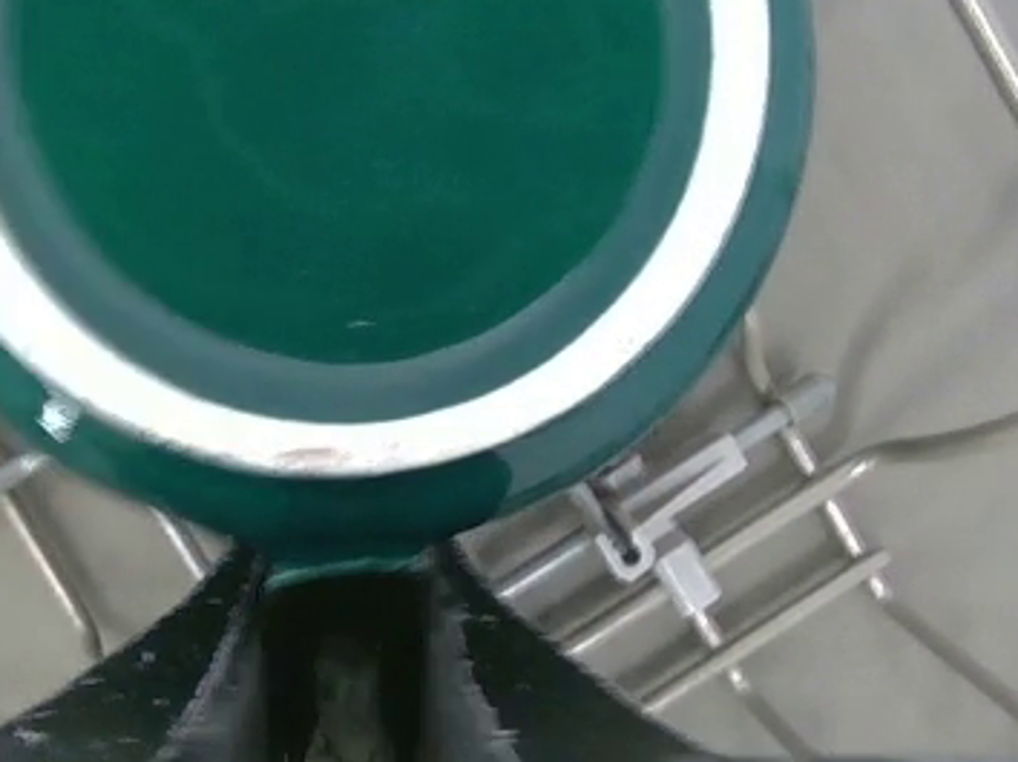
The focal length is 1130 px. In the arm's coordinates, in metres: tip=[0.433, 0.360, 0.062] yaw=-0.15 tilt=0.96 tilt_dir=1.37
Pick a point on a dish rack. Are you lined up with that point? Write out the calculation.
Dish rack: at (982, 30)
Where the gripper would land, going straight down: (348, 536)
Gap right in the picture ≈ 0.114 m
Gap up in the picture ≈ 0.087 m
Picture right, in the arm's axes = (cos(yaw), sin(yaw)) = (cos(-0.15), sin(-0.15)) = (0.989, -0.149)
Picture up, in the arm's axes = (-sin(yaw), cos(yaw)) = (0.149, 0.989)
Move = gap right · picture right + gap up · picture up = 0.114 · (0.989, -0.149) + 0.087 · (0.149, 0.989) = (0.126, 0.069) m
Goal = tip + move = (0.433, 0.360) + (0.126, 0.069) = (0.559, 0.429) m
Distance to move = √(0.126² + 0.069²) = 0.144 m
Lined up (within 0.02 m)? 0.144 ≥ 0.02, so no
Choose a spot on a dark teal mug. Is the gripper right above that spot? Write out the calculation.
Dark teal mug: at (323, 58)
Where the gripper would land, going straight down: (348, 536)
Gap right in the picture ≈ -0.006 m
Gap up in the picture ≈ 0.044 m
Picture right, in the arm's axes = (cos(yaw), sin(yaw)) = (cos(-0.15), sin(-0.15)) = (0.989, -0.149)
Picture up, in the arm's axes = (-sin(yaw), cos(yaw)) = (0.149, 0.989)
Move = gap right · picture right + gap up · picture up = -0.006 · (0.989, -0.149) + 0.044 · (0.149, 0.989) = (0.001, 0.044) m
Goal = tip + move = (0.433, 0.360) + (0.001, 0.044) = (0.434, 0.404) m
Distance to move = √(0.001² + 0.044²) = 0.044 m
Lined up (within 0.02 m)? 0.044 ≥ 0.02, so no
